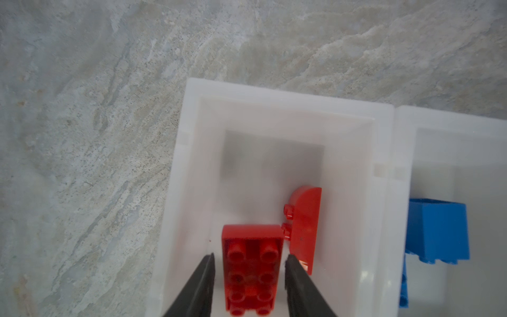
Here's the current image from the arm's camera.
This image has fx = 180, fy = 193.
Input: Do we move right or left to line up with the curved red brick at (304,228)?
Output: From what I can see, right.
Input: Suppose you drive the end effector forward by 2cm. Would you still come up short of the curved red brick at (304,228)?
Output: Yes
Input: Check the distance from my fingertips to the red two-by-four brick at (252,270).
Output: Distance is 0.004m.
